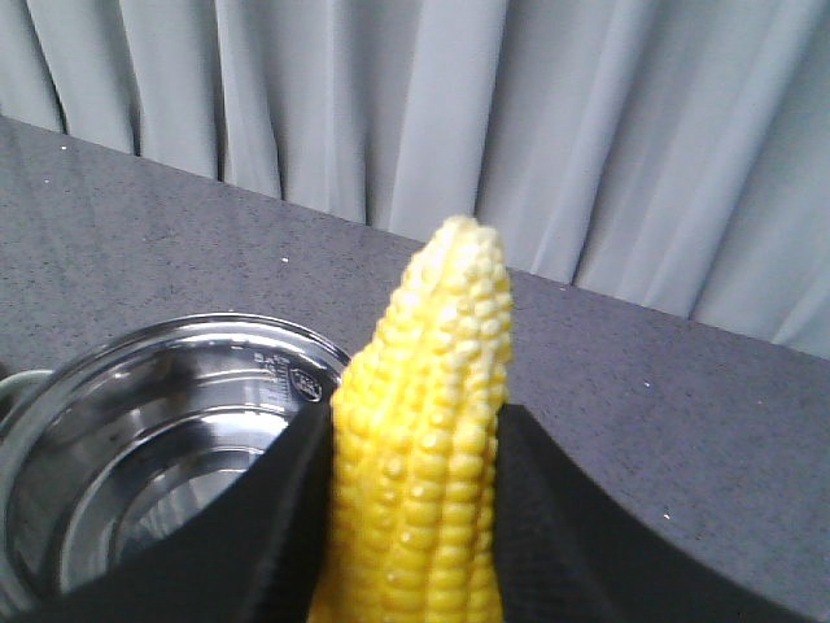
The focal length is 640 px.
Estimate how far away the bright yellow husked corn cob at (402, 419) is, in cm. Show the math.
Real span ≈ 2.7 cm
Opposite edges: (334, 417), (496, 423)
Span in the image = √((496 − 334)² + (423 − 417)²) = 162 px
Depth = focal length × real span ÷ span in the image = 640 × 2.7 ÷ 162 = 10.7 cm
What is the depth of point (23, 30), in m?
0.84
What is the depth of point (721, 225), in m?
0.59
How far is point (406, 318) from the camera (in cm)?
10.8
